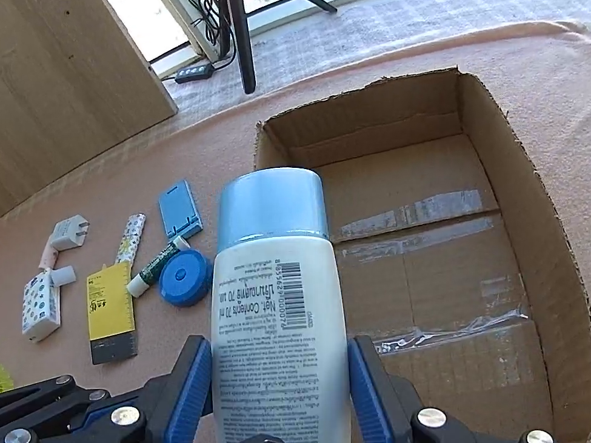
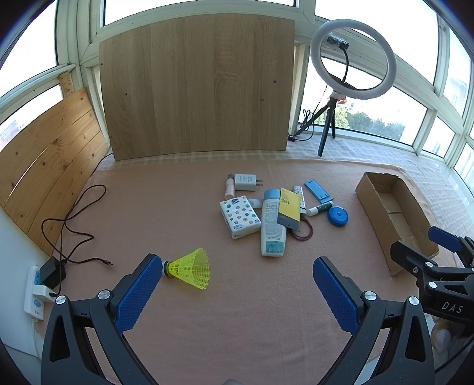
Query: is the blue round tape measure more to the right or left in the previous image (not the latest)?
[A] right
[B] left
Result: B
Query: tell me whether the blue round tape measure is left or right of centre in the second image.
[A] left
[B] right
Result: B
